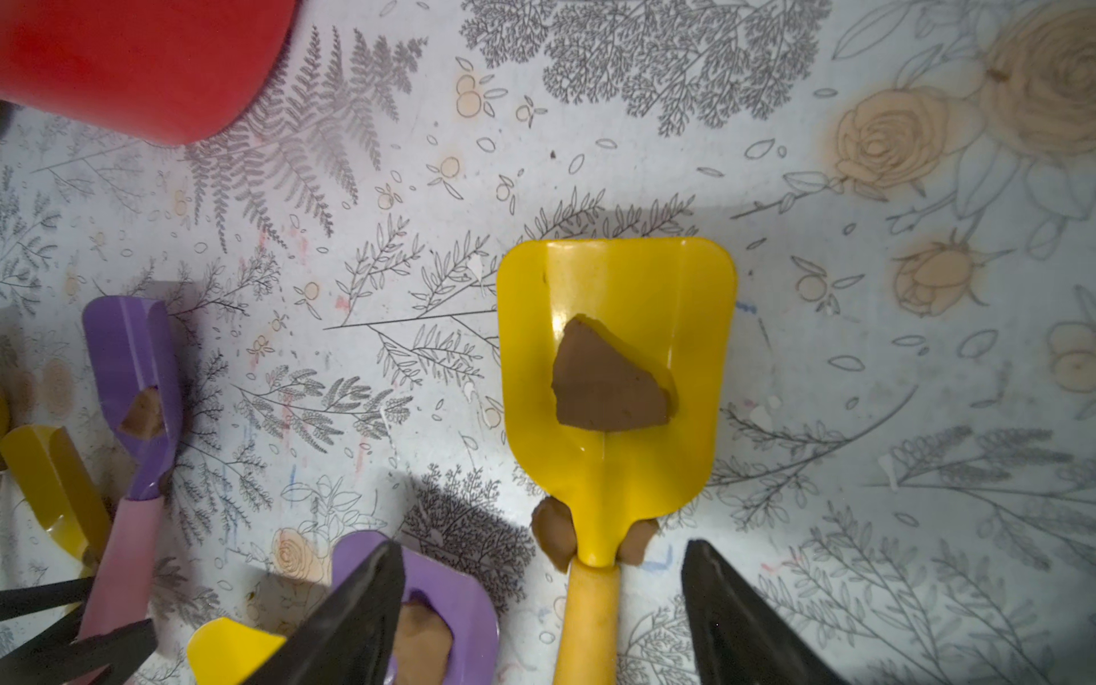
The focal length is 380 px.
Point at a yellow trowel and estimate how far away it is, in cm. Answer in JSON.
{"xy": [617, 286], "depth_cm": 12.1}
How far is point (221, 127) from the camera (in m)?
0.193
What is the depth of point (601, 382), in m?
0.125
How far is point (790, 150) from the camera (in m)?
0.121
